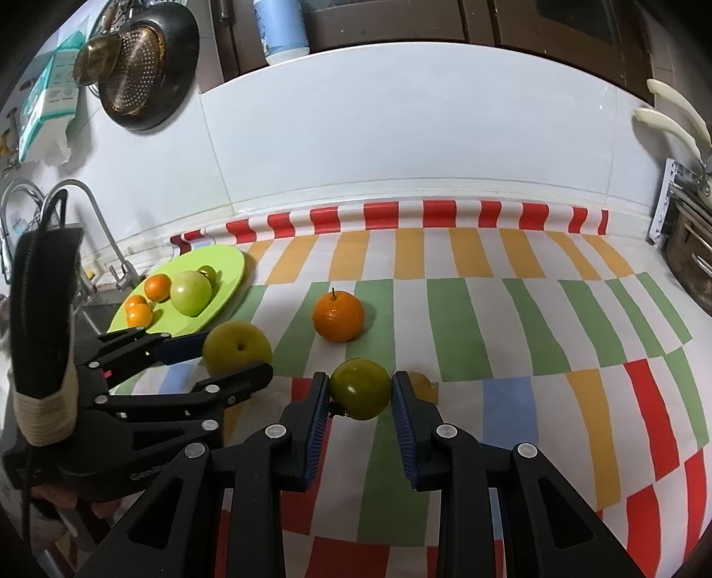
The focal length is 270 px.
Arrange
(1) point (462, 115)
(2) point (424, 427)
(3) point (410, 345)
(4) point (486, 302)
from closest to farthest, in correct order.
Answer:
(2) point (424, 427), (3) point (410, 345), (4) point (486, 302), (1) point (462, 115)

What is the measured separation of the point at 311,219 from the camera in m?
0.346

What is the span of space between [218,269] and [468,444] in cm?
34.1

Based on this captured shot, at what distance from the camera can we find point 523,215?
0.298 metres

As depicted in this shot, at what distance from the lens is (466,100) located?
0.237m

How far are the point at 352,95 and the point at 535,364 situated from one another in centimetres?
33.3

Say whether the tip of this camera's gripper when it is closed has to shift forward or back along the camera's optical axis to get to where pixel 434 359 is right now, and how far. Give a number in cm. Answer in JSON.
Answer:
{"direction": "forward", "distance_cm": 6.2}

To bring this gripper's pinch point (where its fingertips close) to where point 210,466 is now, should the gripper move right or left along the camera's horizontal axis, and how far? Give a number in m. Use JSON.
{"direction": "left", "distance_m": 0.044}

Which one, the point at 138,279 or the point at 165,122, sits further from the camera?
the point at 138,279

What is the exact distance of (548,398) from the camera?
149 millimetres

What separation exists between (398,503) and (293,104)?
39.7 cm

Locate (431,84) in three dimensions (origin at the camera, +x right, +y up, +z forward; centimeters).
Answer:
(8.2, 25.5, 23.1)

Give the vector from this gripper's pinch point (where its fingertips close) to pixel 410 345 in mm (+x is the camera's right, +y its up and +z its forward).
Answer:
(37, 7, 76)

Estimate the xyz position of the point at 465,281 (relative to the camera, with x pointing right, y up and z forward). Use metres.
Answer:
(0.102, 0.024, 0.251)

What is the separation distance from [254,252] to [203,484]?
34.5cm

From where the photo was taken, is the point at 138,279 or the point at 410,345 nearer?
the point at 410,345

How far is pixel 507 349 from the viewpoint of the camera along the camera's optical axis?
0.610 feet

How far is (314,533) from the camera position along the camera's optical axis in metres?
0.111

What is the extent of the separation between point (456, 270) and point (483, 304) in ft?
0.175

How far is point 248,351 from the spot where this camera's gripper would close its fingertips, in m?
0.078

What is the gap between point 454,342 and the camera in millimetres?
201

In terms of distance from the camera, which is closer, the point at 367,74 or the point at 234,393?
the point at 234,393

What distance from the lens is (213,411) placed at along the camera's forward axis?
0.110 m

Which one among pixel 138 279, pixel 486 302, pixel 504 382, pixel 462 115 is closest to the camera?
pixel 504 382

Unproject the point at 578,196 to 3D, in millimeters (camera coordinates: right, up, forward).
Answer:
(316, 158, 279)

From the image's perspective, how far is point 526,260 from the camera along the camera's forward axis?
264mm

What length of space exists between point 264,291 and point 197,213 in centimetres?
23.9
